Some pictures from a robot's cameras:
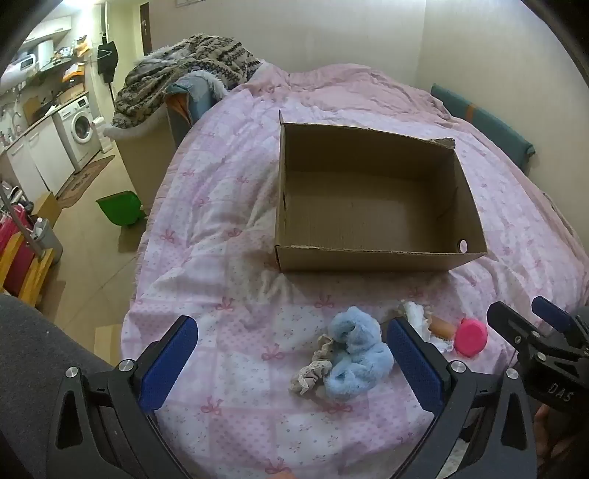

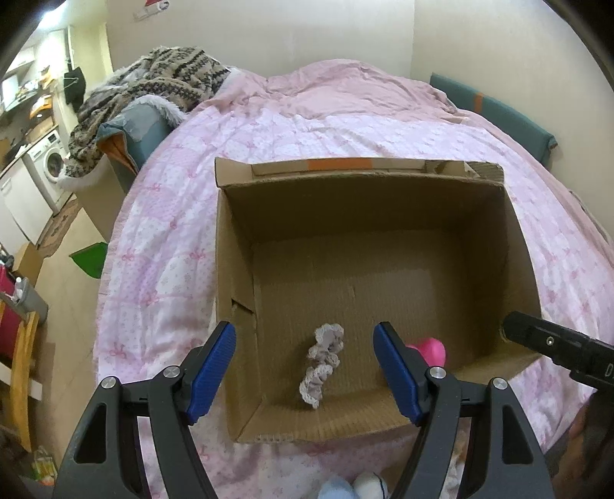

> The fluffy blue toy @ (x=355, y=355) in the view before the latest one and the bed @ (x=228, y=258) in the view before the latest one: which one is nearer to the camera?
fluffy blue toy
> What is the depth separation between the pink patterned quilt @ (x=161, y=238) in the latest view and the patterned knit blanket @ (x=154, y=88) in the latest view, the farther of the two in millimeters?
79
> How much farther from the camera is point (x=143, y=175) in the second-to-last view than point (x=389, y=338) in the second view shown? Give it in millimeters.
678
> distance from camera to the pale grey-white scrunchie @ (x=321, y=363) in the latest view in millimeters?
191
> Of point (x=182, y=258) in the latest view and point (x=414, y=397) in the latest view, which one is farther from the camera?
point (x=182, y=258) in the latest view
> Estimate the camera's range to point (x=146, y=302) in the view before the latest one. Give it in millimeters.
252
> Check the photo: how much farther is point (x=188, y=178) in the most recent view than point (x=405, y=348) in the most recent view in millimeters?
295
